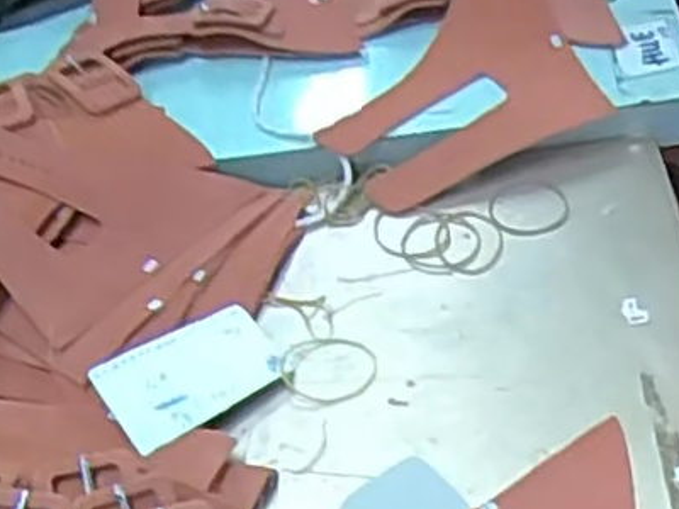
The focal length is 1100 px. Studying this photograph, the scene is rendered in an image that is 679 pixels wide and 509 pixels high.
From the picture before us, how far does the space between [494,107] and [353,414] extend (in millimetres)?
222

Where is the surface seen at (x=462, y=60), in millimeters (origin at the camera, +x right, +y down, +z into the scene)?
(79, -124, 697)

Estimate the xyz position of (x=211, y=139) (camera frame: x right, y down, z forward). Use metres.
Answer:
(-0.081, -0.073, 0.706)

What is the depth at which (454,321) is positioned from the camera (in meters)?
0.60

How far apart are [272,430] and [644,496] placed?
191mm

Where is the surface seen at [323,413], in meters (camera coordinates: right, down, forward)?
(-0.008, 0.083, 0.580)

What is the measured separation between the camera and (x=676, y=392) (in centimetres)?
54.6

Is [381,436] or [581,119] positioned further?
[581,119]

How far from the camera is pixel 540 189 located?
0.66 m

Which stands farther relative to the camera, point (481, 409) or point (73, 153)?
point (73, 153)

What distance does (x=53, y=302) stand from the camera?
2.090 ft

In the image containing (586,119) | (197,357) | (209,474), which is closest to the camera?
(209,474)

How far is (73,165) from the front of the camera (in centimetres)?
67.9

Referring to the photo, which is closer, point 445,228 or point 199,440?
point 199,440

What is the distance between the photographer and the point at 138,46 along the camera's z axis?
2.466 feet

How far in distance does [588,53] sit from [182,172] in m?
0.27

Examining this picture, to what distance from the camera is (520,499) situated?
52.4 cm

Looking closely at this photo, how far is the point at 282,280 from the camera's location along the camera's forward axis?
0.65 metres

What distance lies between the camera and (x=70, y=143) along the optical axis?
2.248ft

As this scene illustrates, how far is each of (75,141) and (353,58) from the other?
0.19 m

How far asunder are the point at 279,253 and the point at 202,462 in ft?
0.49

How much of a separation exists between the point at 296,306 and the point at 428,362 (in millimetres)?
89

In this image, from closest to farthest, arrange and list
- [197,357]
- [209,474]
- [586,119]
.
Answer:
[209,474] < [197,357] < [586,119]
